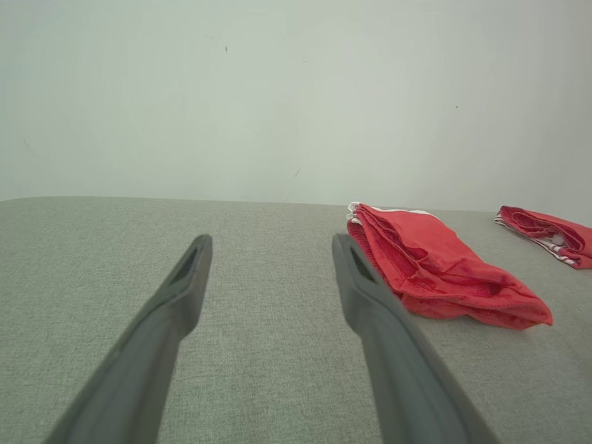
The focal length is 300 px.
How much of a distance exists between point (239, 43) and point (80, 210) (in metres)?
0.410

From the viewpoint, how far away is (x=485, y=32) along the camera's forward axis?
2.085 feet

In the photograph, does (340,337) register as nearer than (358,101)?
Yes

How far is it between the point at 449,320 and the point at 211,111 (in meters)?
0.533

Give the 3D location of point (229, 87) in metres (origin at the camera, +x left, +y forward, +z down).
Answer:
(0.132, 0.577, -0.266)

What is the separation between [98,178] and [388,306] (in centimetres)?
68.8

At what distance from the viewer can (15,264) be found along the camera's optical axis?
10.19 inches

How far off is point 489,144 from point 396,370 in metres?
0.852

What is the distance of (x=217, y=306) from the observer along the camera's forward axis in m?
0.252

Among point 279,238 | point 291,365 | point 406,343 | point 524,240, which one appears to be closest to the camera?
point 406,343

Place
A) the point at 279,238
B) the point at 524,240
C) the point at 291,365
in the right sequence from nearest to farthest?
the point at 291,365
the point at 279,238
the point at 524,240

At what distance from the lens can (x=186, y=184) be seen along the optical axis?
63.7 cm

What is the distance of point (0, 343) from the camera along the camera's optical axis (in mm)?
188

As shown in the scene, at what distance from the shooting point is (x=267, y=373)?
0.211 metres

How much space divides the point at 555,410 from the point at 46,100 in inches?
32.22

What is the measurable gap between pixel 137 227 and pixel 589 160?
1.074 metres

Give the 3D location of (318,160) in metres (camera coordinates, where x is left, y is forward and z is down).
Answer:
(-0.048, 0.679, -0.139)

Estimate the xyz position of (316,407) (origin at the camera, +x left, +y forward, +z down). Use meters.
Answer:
(-0.013, 0.199, 0.121)

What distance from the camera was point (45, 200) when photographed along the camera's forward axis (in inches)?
15.88

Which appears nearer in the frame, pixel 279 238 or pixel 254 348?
pixel 254 348

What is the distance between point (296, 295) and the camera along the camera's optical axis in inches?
11.07

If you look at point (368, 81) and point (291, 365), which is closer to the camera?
point (291, 365)

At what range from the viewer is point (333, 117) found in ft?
2.127
